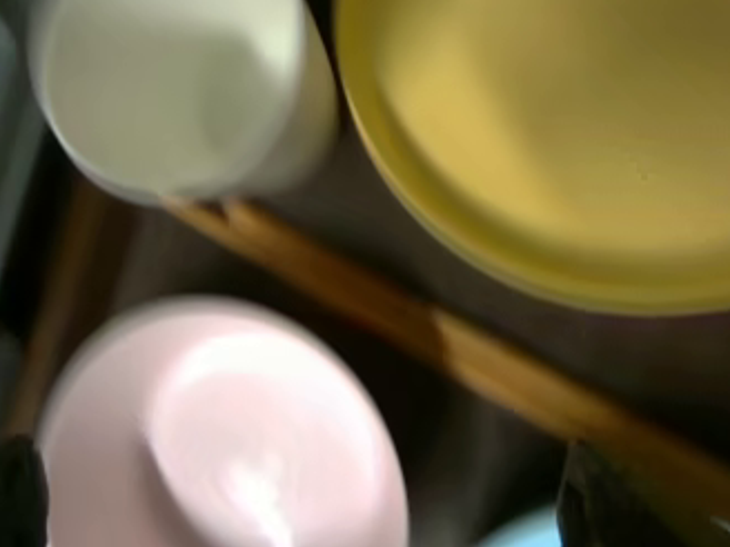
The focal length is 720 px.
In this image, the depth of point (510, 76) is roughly 0.25 metres.
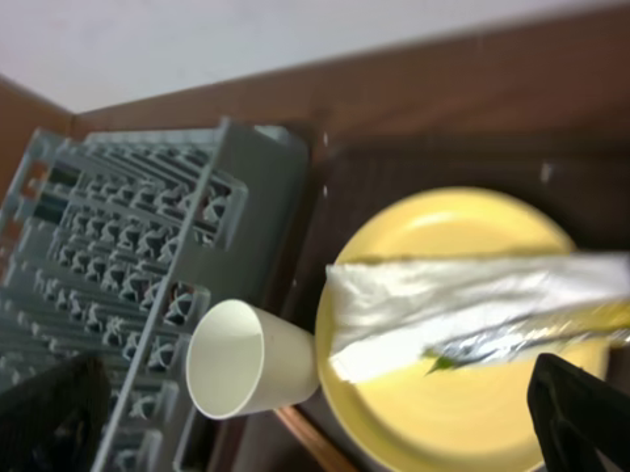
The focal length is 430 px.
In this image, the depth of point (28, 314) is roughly 0.64 metres.
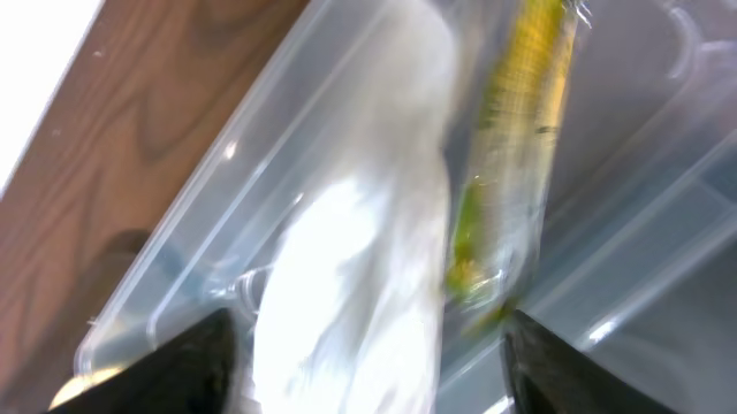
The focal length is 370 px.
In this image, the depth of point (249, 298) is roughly 0.25 metres.
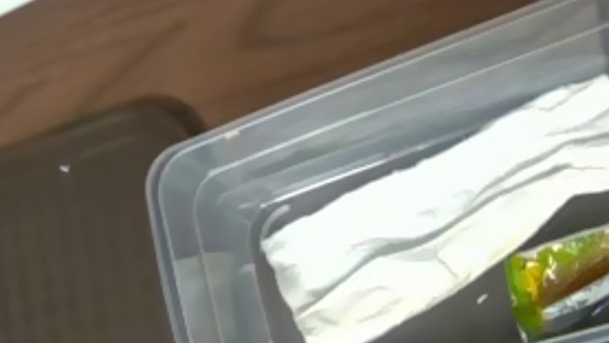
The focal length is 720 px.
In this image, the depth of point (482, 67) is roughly 0.36 metres.
